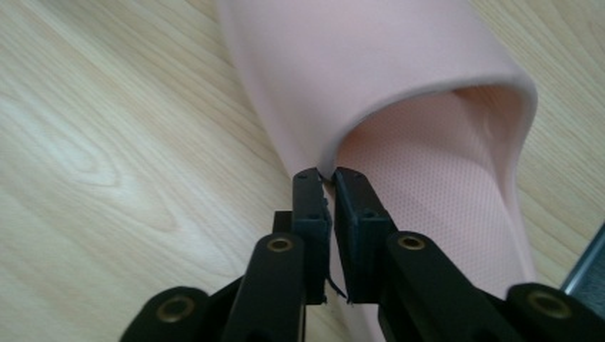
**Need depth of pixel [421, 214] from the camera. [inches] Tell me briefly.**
6.4 inches from the camera.

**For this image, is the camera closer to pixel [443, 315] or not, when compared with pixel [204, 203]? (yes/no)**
Yes

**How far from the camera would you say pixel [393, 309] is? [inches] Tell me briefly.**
Roughly 2.7 inches from the viewpoint.

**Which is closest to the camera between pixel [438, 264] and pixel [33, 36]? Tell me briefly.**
Pixel [438, 264] is nearer the lens.

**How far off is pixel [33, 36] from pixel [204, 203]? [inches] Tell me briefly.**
It comes to 4.9 inches.

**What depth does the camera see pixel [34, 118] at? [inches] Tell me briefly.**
Looks like 6.2 inches.

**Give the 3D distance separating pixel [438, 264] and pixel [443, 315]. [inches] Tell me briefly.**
roughly 0.6 inches

